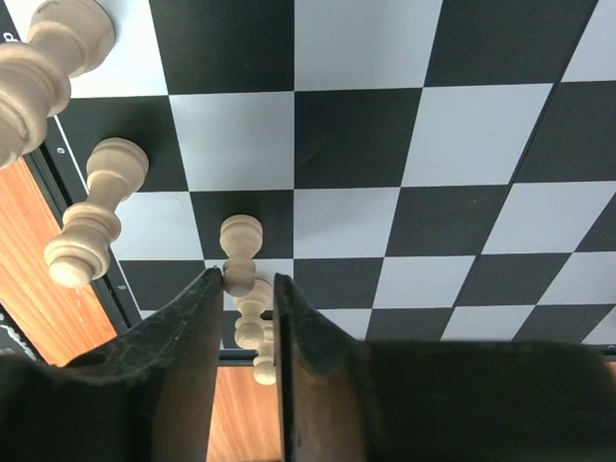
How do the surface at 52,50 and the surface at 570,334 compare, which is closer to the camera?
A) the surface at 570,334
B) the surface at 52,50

B) the surface at 52,50

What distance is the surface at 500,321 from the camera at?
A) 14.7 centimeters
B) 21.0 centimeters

B) 21.0 centimeters

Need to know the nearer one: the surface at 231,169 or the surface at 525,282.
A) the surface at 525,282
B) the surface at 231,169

B) the surface at 231,169

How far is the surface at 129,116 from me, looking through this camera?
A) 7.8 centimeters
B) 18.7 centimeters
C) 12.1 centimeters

C) 12.1 centimeters

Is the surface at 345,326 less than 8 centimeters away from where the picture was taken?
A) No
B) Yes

A) No

